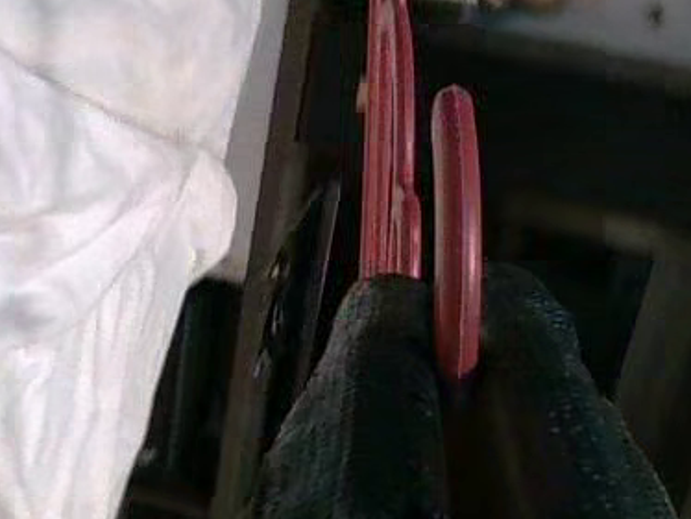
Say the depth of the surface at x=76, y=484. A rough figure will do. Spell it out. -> fifty-seven centimetres
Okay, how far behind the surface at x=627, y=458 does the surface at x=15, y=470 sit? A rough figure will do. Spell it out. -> forty centimetres
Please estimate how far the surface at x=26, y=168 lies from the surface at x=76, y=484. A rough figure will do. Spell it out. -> thirty-one centimetres
